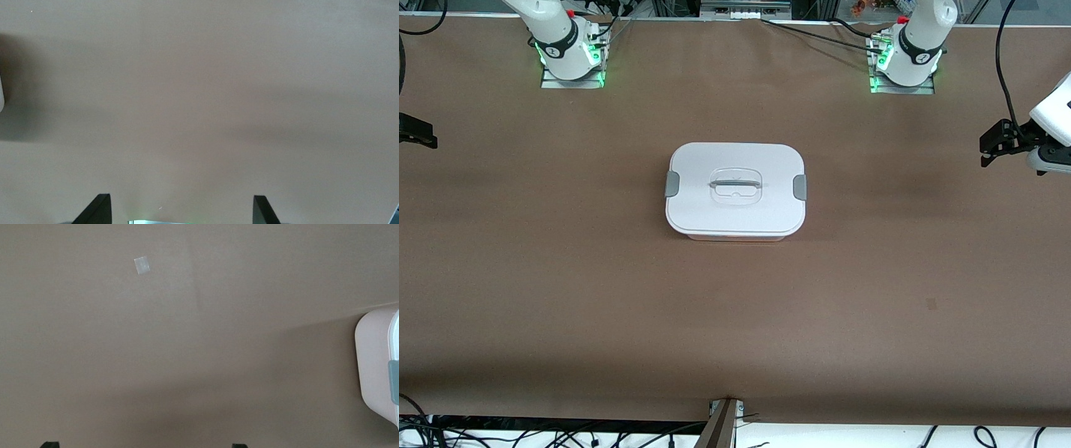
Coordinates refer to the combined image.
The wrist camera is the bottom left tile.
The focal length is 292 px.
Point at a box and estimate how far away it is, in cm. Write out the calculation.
Pixel: (374, 363)
Endpoints: (378, 308), (378, 414)
Size in the image = 414 - 308 = 106 px
Physical size ≈ 18.2 cm
Depth = focal length * physical size / size in the image = 292 * 18.2 / 106 = 50.1 cm
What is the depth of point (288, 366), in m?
0.554
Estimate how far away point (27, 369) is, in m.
0.584
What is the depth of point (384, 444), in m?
0.558
